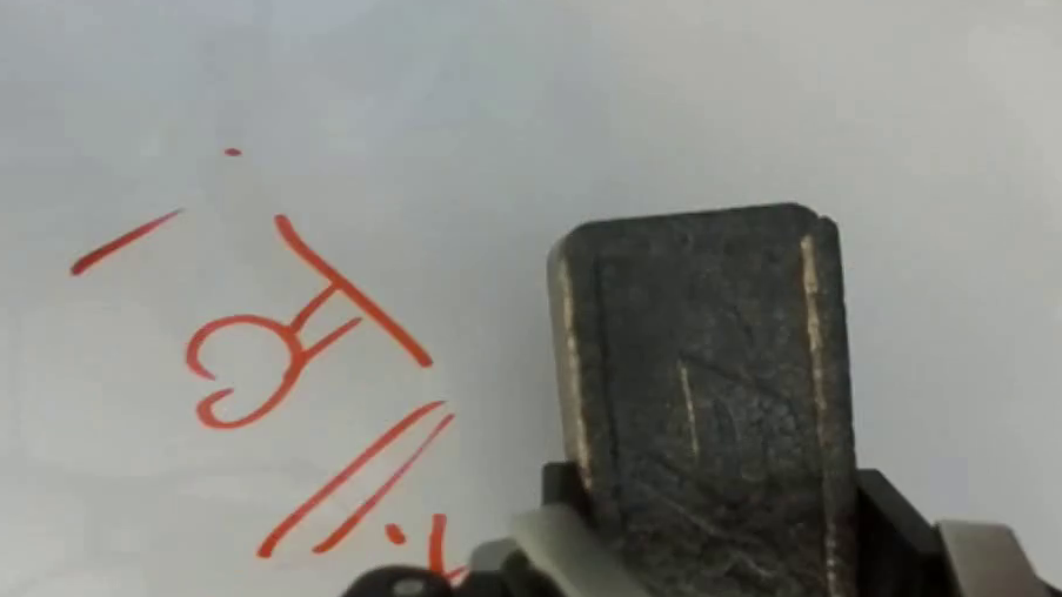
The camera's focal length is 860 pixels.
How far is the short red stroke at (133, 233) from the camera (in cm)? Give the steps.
Real size: about 2.7 cm
Endpoints: (71, 271), (174, 209)
Size in the image = sqrt((174 - 71)^2 + (271 - 209)^2) = 120 px
Depth = focal length * real size / size in the image = 860 * 2.7 / 120 = 19.4 cm
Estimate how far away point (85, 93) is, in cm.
20.8
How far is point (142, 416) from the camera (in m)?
0.200
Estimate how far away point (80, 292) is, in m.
0.201
